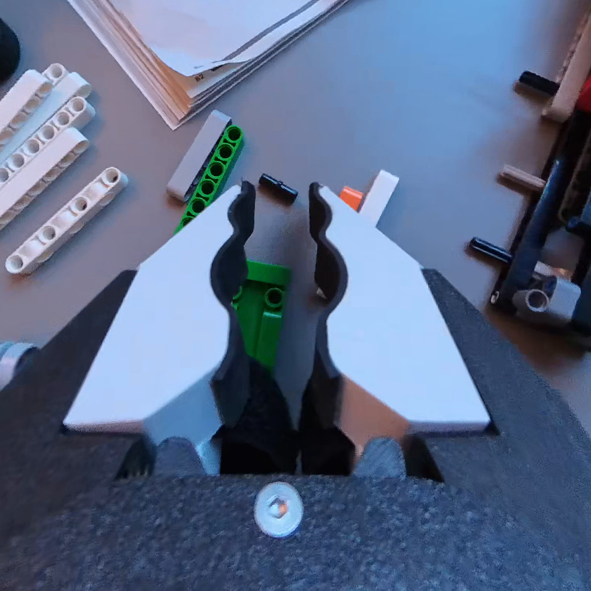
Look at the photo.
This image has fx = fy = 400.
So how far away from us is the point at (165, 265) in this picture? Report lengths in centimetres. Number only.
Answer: 9.6
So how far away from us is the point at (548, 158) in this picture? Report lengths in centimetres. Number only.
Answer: 15.5
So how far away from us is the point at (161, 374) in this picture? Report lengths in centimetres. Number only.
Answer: 7.3
